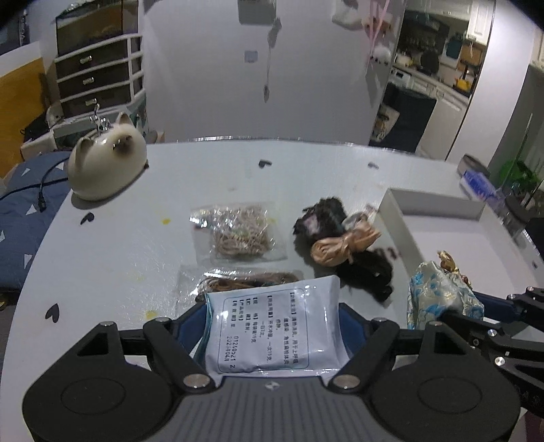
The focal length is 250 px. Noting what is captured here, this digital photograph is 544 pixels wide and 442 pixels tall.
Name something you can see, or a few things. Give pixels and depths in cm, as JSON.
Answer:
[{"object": "cream cat-shaped ornament", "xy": [105, 163], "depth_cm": 35.0}, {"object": "table among black scrunchies", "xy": [323, 214], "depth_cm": 33.5}, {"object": "printed label", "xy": [269, 337], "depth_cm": 12.6}, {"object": "peach satin scrunchie", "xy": [343, 245], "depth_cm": 30.2}]

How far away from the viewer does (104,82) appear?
2.073 feet

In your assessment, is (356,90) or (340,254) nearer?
(340,254)

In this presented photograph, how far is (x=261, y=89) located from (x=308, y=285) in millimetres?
1123

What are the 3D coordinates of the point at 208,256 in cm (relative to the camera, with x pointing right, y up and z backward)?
(-8.5, -1.1, -33.6)

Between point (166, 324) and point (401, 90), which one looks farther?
point (401, 90)

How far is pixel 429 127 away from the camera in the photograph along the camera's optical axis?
1.90 meters

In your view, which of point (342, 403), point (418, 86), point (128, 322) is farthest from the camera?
point (418, 86)

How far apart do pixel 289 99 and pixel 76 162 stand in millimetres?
992

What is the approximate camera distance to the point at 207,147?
20.67 inches

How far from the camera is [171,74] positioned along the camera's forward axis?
33.83 inches

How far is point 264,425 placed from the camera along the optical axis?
45 millimetres

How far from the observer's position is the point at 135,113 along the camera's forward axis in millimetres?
812

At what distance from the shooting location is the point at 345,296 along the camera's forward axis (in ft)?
1.03

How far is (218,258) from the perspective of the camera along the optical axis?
33.5cm

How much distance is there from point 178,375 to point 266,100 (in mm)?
1207

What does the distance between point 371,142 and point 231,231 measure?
1.30 meters

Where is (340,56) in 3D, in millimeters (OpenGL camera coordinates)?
(314, 867, -872)
